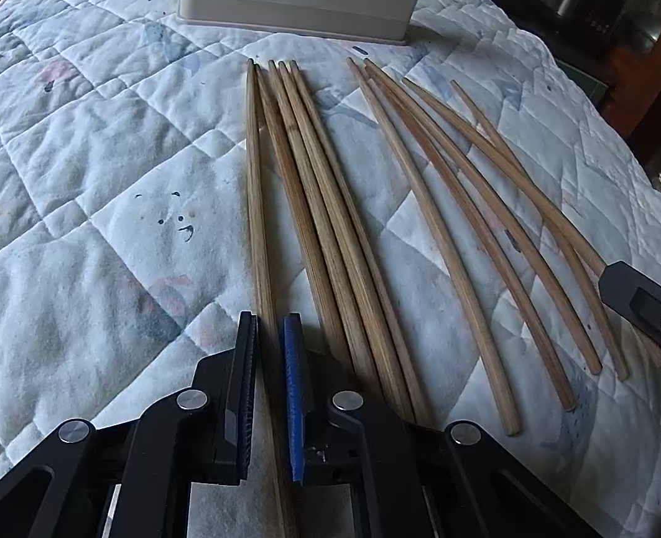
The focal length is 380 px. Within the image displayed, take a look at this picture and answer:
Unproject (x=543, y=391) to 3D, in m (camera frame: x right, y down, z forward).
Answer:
(0.095, 0.055, 0.144)

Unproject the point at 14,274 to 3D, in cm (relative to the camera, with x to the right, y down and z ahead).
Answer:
(-11.5, 0.6, 10.6)

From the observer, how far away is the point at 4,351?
0.09 m

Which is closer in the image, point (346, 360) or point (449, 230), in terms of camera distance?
point (346, 360)

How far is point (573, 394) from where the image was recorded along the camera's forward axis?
14.4cm

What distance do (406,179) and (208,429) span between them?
15.1cm

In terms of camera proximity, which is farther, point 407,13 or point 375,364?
point 407,13

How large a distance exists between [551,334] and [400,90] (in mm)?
171

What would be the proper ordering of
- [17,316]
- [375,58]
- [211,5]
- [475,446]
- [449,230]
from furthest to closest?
1. [375,58]
2. [211,5]
3. [449,230]
4. [17,316]
5. [475,446]

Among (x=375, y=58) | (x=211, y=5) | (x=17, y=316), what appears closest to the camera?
(x=17, y=316)

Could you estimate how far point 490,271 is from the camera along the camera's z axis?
0.564 ft

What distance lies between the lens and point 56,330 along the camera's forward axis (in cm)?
10.3

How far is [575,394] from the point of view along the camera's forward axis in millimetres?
149

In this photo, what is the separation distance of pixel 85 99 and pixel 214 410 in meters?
0.18

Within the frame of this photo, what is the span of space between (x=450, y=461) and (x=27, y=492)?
0.08m

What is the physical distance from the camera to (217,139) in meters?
0.17

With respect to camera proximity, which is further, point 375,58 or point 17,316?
point 375,58

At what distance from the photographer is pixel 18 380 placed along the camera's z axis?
0.09 m

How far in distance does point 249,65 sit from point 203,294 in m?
0.15

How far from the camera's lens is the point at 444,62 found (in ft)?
0.96

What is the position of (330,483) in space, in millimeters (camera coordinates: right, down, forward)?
(2, 46, 74)

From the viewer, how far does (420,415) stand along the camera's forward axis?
0.408 ft

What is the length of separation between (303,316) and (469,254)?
0.283ft
